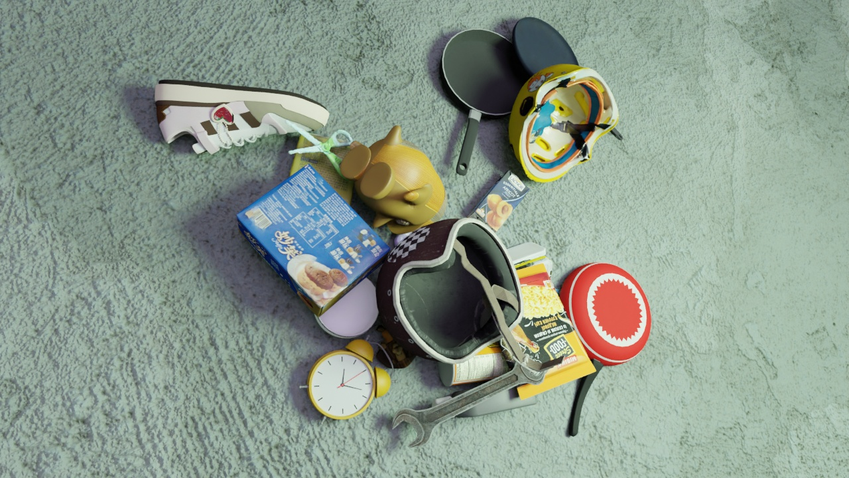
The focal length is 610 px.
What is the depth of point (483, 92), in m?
1.246
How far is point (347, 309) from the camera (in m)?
1.017
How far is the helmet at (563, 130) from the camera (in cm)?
124.8
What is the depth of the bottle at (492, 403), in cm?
106.9
